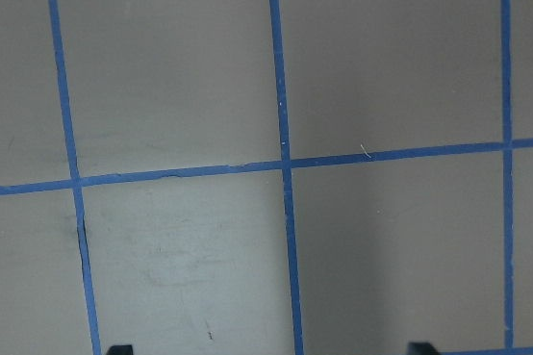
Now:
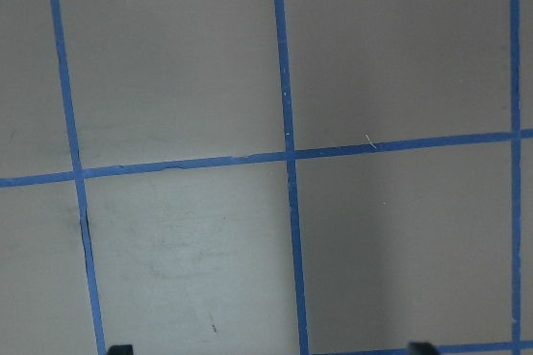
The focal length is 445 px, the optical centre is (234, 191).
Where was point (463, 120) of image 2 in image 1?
[455, 130]
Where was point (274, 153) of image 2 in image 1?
[270, 162]
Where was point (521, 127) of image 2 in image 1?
[513, 137]
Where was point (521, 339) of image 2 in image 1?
[514, 346]
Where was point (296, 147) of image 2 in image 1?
[292, 156]
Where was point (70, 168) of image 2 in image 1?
[68, 176]
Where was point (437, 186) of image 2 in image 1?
[430, 195]
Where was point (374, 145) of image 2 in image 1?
[369, 155]
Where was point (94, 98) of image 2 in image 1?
[92, 107]
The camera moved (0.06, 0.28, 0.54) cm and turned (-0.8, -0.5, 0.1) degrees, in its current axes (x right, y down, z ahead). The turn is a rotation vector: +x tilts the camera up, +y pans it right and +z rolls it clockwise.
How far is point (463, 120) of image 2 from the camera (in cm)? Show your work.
Match in image 1: (455, 130)
Lens distortion: small
Corrected for the turn = (455, 130) rotated by (0.8, 0.5, -0.1) degrees = (460, 123)
Parallax in x = 460 - 463 = -3 px, too small to triangulate
Depth ≈ 47.8 cm
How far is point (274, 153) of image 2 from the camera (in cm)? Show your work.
Match in image 1: (270, 162)
Lens distortion: small
Corrected for the turn = (270, 162) rotated by (0.8, 0.5, -0.1) degrees = (274, 156)
Parallax in y = 156 - 153 = 3 px, too small to triangulate
Depth ≈ 49.2 cm
